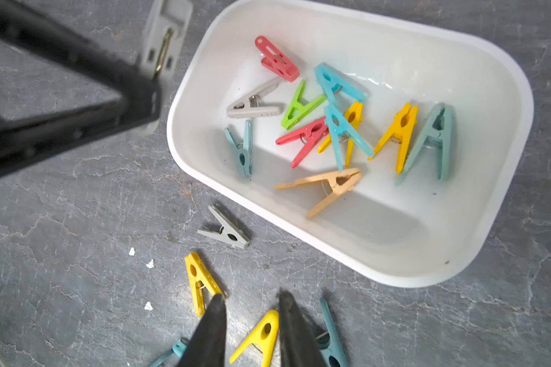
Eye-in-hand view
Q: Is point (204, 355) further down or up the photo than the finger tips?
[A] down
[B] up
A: [A] down
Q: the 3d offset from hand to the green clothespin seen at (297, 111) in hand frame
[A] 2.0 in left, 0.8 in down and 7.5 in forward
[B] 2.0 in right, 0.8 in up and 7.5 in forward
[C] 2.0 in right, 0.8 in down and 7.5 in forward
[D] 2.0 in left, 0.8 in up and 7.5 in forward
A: [B] 2.0 in right, 0.8 in up and 7.5 in forward
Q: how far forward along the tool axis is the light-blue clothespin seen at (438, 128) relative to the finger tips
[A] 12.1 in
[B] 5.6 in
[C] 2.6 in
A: [B] 5.6 in
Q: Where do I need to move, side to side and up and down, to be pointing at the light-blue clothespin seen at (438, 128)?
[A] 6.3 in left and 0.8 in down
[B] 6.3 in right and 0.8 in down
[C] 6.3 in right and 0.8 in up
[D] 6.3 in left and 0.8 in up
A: [C] 6.3 in right and 0.8 in up
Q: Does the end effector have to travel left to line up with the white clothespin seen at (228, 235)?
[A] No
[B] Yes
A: [B] Yes
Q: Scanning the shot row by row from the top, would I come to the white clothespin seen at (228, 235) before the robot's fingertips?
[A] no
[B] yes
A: [B] yes
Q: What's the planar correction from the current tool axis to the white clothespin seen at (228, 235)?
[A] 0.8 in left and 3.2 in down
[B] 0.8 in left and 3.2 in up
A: [A] 0.8 in left and 3.2 in down
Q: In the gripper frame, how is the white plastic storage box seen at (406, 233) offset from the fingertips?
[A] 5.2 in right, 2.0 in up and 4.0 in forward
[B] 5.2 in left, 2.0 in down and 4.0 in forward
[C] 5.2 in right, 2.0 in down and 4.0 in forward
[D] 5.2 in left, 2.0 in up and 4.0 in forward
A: [C] 5.2 in right, 2.0 in down and 4.0 in forward
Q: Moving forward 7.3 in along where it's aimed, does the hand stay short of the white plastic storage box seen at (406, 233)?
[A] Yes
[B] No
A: [B] No
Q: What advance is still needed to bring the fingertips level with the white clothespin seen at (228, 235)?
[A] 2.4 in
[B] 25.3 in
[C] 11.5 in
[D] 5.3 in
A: [D] 5.3 in
